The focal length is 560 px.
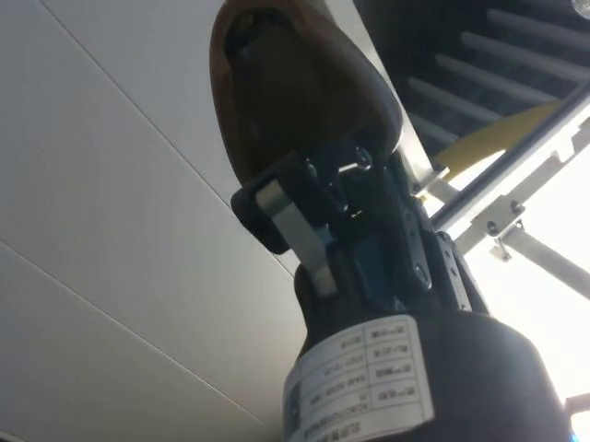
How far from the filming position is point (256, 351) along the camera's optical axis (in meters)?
1.708

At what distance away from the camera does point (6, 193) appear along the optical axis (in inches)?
44.90

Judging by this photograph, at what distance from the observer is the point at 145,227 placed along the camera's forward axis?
1323 millimetres

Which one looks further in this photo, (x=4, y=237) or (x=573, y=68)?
(x=573, y=68)

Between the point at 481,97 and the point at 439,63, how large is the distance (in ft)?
1.055

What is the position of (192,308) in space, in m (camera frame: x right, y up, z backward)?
(-0.281, -0.207, -1.503)

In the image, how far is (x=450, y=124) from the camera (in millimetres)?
2794

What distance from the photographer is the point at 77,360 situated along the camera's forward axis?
55.40 inches

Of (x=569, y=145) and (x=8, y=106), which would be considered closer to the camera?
(x=8, y=106)

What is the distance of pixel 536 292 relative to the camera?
1942 millimetres

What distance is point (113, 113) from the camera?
1.171 m

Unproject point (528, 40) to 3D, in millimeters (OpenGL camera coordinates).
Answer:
(1134, 936, -2769)

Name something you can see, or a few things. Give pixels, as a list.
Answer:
- cup (295, 91)

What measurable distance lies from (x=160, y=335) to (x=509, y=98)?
2.025 meters

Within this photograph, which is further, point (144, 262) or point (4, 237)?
point (144, 262)

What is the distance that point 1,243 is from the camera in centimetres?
118.1

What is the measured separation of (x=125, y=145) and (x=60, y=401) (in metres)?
0.706

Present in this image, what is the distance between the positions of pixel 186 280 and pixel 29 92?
58.6 centimetres
